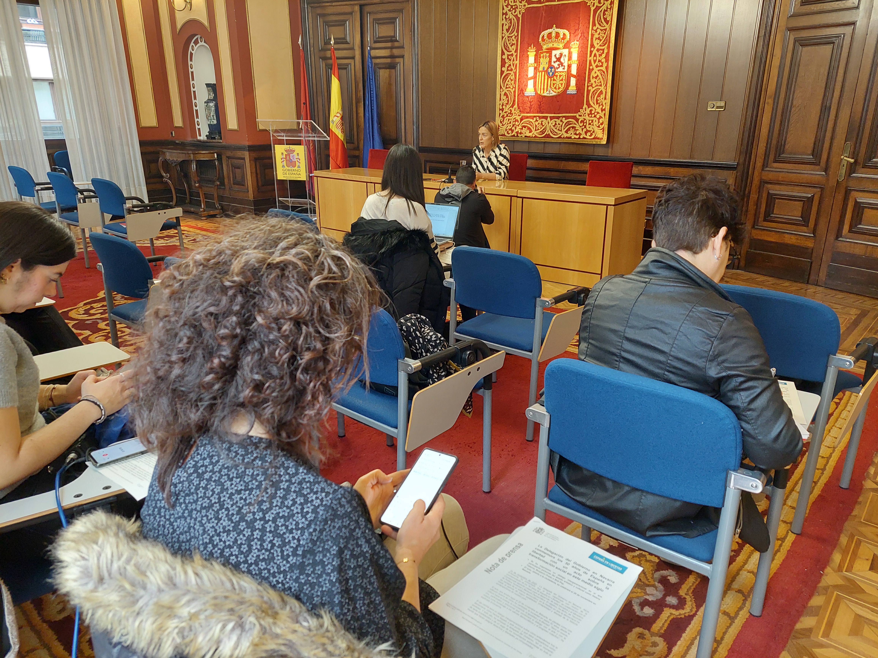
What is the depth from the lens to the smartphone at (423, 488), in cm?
107.3
